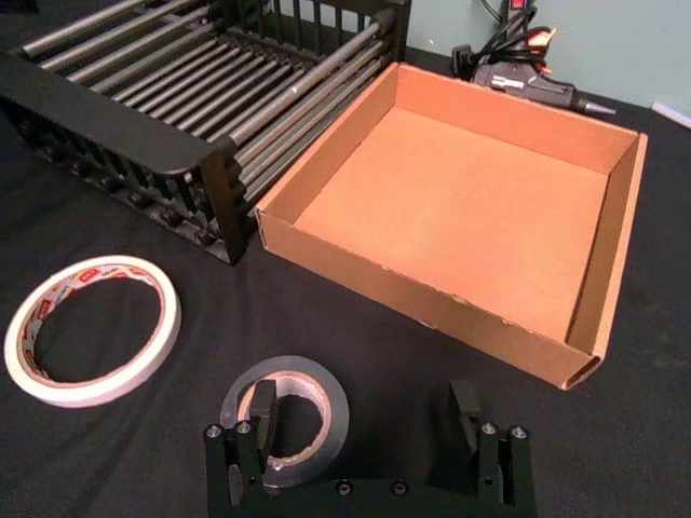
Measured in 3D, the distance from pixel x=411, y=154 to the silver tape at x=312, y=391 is 215mm.
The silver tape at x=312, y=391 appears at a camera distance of 214mm.
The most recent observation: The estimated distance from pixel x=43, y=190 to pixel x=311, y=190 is 209mm.
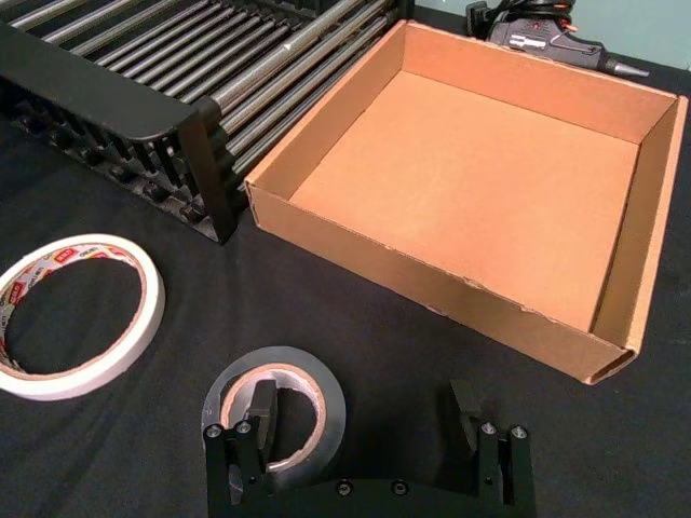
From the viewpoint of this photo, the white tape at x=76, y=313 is 229mm away.
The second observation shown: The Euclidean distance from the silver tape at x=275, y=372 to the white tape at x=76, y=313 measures 123mm.
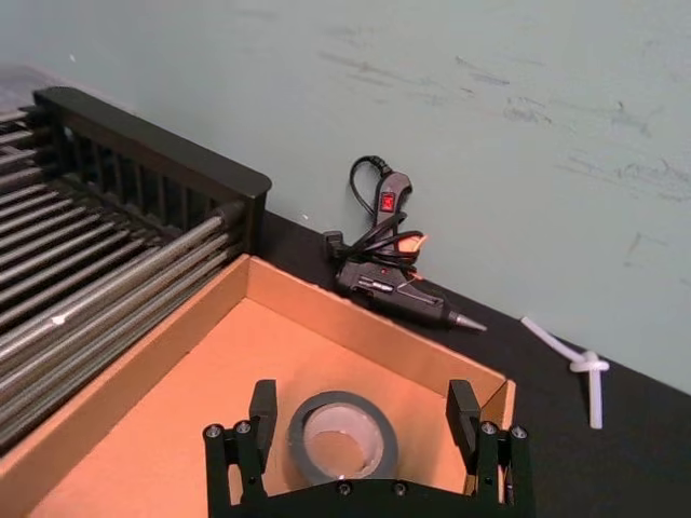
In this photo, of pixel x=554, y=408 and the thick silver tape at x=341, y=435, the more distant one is pixel x=554, y=408.
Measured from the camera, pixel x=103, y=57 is 427mm away.
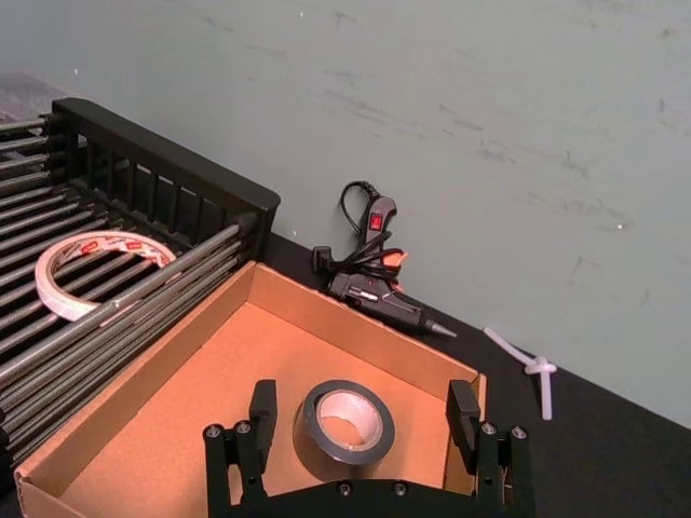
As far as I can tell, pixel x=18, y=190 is 359mm from the camera.
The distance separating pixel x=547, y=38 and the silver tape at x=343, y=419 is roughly 310mm.
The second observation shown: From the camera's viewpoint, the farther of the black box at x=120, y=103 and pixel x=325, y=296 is pixel x=325, y=296.
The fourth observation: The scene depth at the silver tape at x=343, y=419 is 292mm.
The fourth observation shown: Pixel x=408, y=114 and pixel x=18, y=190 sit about 339mm from each other.
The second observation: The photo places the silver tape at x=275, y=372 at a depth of 193mm.
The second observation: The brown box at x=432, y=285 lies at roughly 208mm from the camera.
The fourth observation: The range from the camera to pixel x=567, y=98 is 319mm.
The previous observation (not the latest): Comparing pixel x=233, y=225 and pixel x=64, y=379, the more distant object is pixel x=233, y=225.
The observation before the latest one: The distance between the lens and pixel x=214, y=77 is 381mm.
